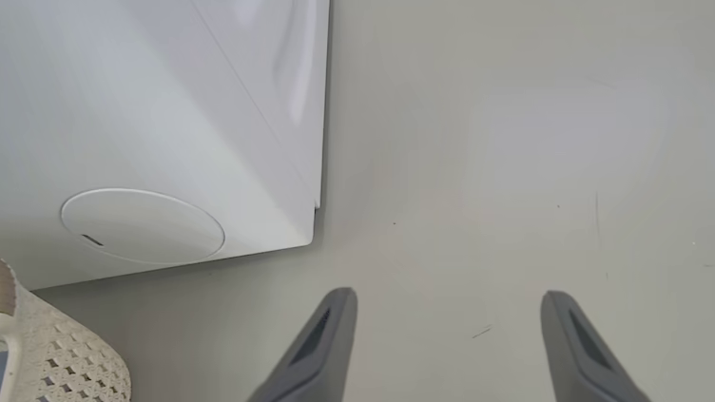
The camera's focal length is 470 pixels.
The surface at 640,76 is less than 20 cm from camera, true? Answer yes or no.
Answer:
No.
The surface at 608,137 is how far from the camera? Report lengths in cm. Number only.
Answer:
37.6
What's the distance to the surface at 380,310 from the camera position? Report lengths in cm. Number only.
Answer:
35.6
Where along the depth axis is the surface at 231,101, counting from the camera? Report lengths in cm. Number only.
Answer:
28.5
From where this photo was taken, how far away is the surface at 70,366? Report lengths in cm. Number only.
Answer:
31.6
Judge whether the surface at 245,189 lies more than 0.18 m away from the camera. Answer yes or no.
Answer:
Yes.
